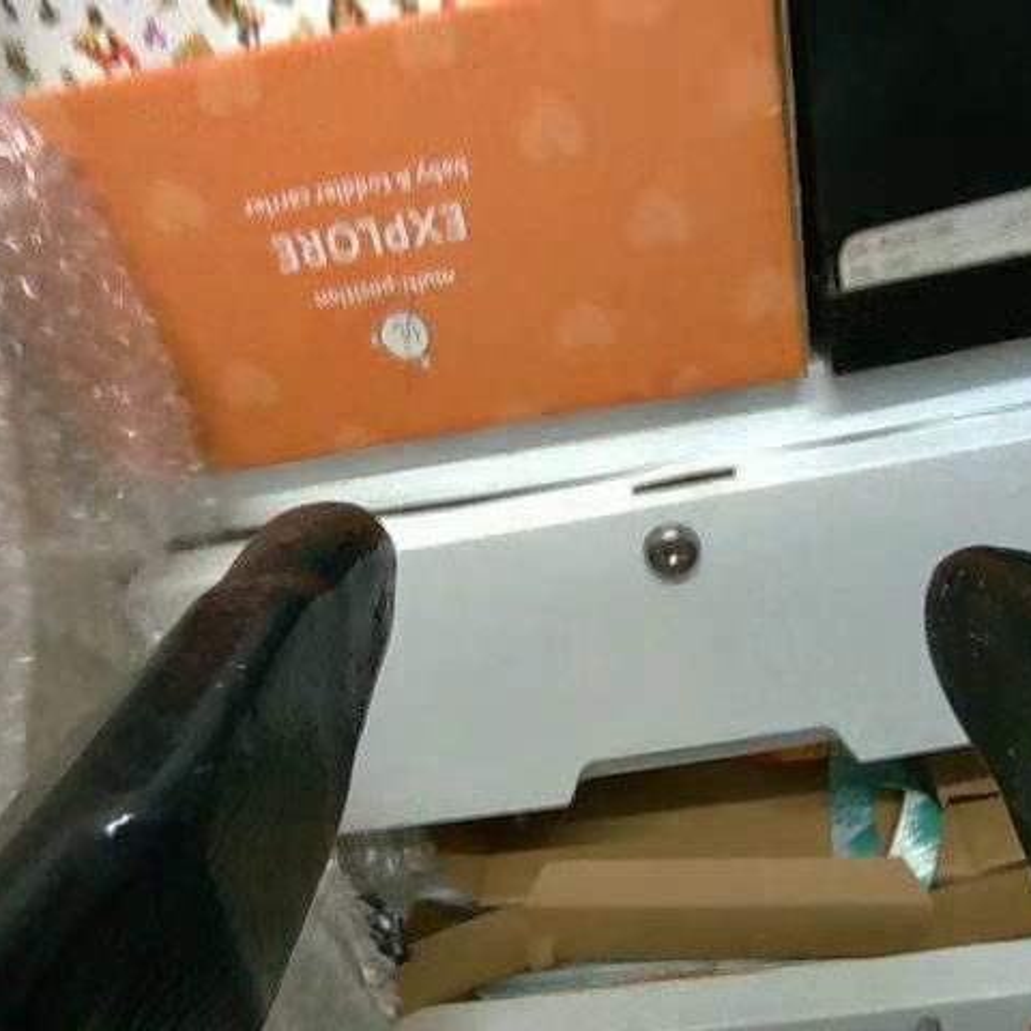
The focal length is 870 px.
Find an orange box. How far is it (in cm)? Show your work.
Pixel: (417, 226)
Edge pixels: (134, 274), (789, 166)
Apparent size = sqrt((789 - 134)^2 + (274 - 166)^2) = 664 px
Actual size: about 20.2 cm
Depth = focal length * actual size / apparent size = 870 * 20.2 / 664 = 26.5 cm
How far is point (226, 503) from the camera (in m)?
0.305
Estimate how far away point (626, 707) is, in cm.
34.2
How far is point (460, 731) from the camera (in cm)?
33.8
